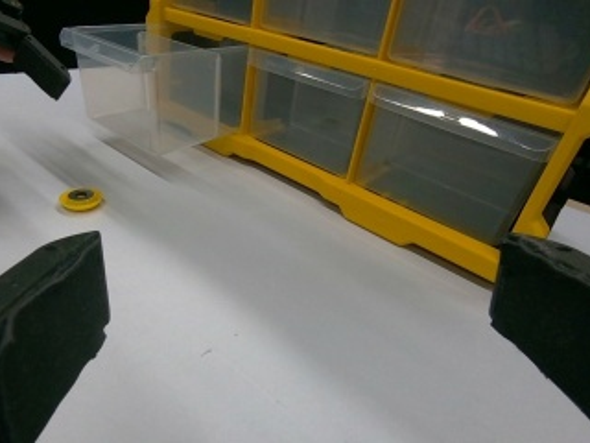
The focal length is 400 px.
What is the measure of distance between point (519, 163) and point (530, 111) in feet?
0.103

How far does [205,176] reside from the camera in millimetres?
356

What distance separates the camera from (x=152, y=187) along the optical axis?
0.324m

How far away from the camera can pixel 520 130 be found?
0.242 m

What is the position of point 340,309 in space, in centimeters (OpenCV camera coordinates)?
(2.6, 5.2, 23.9)

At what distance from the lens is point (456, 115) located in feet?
0.854

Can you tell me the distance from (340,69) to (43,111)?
1.140 feet

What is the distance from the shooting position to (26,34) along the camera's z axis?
0.876 ft

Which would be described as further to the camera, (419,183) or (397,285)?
(419,183)

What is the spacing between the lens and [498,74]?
245mm

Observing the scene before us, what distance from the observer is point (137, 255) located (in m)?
0.249

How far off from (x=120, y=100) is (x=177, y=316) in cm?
20.3

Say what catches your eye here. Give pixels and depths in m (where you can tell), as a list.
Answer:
- yellow organizer (465,119): 0.258 m
- ring (80,198)

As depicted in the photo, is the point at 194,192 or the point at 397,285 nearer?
the point at 397,285

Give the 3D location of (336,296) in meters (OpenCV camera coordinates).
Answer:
(0.025, 0.046, 0.248)

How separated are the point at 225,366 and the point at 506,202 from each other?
0.653 ft

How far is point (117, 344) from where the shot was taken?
0.189 meters

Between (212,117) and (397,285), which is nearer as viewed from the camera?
(397,285)
